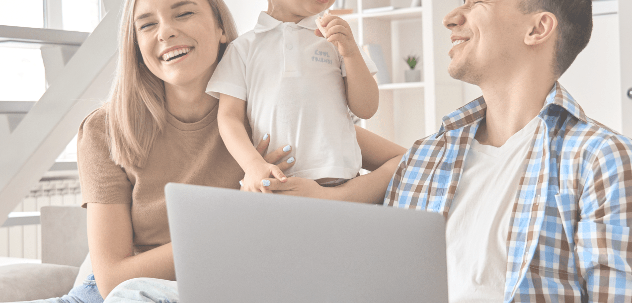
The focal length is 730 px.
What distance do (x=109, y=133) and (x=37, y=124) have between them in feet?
2.83

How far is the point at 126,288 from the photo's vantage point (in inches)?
48.7

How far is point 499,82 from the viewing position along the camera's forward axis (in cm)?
139

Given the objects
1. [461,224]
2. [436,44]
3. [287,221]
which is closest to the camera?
[287,221]

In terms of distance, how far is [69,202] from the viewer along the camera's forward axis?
172 inches

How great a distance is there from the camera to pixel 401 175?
1515mm

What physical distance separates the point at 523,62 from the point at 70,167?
2.00 meters

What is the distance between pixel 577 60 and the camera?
395 centimetres

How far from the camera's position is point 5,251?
13.7ft

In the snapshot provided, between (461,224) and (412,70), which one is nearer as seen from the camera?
(461,224)

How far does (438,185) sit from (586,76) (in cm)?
285

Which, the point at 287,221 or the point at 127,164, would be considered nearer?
the point at 287,221

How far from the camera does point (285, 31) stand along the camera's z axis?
156 centimetres

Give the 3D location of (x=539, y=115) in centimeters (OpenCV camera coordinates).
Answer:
(39, -6, 127)

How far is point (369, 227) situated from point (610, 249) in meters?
0.50

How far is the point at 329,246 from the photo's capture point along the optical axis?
0.73 m

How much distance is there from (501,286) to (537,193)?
0.55ft

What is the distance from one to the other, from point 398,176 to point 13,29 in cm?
139

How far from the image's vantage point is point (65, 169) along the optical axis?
284 centimetres

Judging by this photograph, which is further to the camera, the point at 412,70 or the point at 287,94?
the point at 412,70

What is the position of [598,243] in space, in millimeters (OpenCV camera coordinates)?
(408, 133, 1049)

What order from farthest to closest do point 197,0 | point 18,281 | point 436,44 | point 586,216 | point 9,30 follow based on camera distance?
1. point 436,44
2. point 9,30
3. point 18,281
4. point 197,0
5. point 586,216

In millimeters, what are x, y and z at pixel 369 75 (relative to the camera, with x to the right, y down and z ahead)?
(115, -162, 1547)
